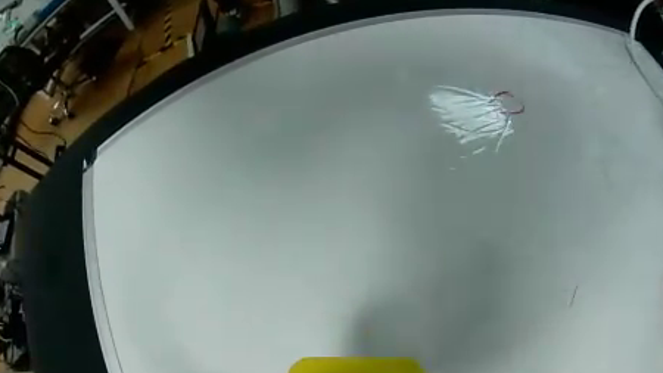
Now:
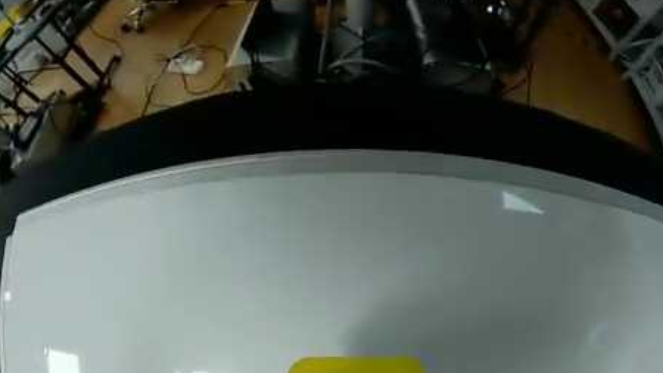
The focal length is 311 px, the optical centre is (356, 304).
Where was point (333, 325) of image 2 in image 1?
[471, 65]
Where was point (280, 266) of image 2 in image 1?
[425, 49]
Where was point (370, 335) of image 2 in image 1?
[491, 67]
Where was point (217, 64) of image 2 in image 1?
hidden
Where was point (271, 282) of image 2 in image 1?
[426, 55]
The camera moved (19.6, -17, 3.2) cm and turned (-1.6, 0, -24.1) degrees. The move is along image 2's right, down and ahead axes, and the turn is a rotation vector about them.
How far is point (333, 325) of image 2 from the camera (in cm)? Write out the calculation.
Same point in image 1: (471, 65)
Lens distortion: too large to triangulate
Depth by eye ≈ 16.6 cm
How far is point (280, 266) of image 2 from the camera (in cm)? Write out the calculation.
Same point in image 1: (425, 49)
Lens distortion: too large to triangulate
Depth by eye ≈ 16.9 cm
